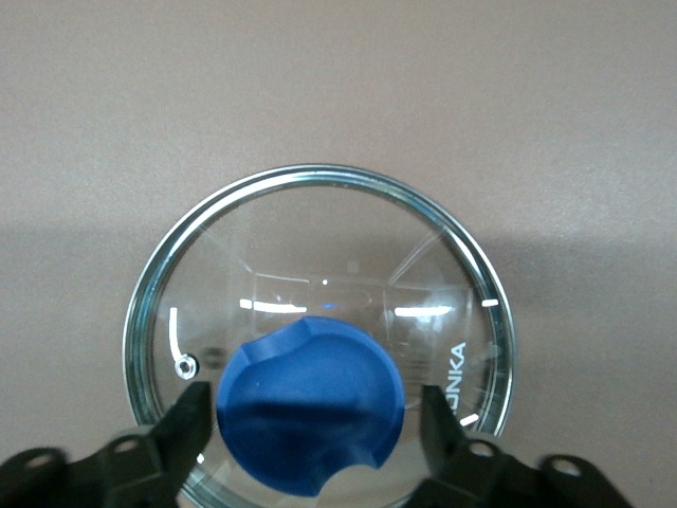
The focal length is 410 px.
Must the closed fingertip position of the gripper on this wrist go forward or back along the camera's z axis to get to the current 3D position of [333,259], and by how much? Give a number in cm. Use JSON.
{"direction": "forward", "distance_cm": 2.0}

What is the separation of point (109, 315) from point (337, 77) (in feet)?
0.489

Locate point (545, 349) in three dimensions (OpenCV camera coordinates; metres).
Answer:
(0.093, 0.042, 0.186)

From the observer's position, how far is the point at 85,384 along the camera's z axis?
18.9cm

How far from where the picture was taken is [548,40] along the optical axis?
0.585ft

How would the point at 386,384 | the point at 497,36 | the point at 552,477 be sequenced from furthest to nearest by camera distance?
the point at 497,36 → the point at 386,384 → the point at 552,477

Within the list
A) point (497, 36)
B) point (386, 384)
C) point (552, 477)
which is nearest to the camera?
point (552, 477)

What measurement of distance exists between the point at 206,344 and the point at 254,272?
40 millimetres

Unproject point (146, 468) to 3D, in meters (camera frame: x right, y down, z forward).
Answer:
(-0.046, 0.049, 0.095)

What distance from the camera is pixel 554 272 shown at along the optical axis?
184mm

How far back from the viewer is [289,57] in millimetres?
179

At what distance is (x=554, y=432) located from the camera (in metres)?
0.189

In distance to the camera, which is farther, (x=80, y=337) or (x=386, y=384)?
(x=80, y=337)

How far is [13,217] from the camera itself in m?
0.184

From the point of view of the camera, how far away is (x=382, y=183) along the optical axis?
0.181m

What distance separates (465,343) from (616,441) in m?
0.085

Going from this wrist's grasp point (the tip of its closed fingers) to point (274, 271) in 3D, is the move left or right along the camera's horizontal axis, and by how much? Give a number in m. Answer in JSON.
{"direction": "left", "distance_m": 0.020}

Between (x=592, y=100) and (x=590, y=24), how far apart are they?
1.27 inches

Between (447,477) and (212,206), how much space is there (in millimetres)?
142

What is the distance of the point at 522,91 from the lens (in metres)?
0.180

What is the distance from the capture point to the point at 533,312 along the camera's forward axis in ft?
0.609

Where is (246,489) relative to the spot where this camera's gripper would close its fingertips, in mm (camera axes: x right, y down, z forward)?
(-34, 46, 26)

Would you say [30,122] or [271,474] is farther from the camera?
[30,122]

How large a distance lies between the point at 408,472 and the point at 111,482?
0.138 metres

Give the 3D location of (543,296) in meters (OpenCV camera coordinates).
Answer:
(0.091, 0.017, 0.185)

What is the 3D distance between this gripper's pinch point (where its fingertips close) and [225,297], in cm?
6.5

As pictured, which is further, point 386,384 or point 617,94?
point 617,94
